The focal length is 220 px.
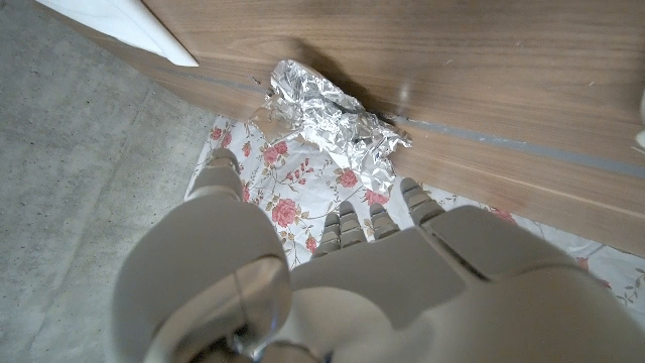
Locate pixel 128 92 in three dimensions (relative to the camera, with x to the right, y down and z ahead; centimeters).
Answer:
(-63.3, -29.0, 75.0)

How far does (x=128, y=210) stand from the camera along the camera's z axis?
851mm

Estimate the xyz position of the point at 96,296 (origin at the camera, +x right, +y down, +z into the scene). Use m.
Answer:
(-0.837, 0.384, 0.848)

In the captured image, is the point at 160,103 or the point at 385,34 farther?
the point at 160,103

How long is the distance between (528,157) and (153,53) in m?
0.685

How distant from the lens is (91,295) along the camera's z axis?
834mm

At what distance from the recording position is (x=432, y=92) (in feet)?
0.696

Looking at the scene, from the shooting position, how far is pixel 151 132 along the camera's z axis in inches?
33.11

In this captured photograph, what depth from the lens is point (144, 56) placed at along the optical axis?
55.5cm

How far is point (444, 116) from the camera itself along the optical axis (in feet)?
0.784

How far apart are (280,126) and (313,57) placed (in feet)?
0.269

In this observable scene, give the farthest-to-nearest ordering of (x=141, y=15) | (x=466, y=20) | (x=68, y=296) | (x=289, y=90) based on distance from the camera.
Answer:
(x=68, y=296) > (x=141, y=15) > (x=289, y=90) > (x=466, y=20)

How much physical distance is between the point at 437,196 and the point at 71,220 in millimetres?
1093

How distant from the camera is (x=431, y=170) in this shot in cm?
40.7

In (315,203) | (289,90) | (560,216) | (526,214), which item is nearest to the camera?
(289,90)

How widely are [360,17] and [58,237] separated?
105.0 centimetres

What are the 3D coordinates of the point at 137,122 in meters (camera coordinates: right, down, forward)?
(-0.640, -0.209, 0.796)

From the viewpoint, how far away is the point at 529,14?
0.397 ft

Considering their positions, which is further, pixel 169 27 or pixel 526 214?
pixel 526 214

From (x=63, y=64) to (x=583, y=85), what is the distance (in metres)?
1.022

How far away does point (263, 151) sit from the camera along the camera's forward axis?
2.488 feet

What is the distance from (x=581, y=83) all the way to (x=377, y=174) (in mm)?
212

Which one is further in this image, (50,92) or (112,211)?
(112,211)
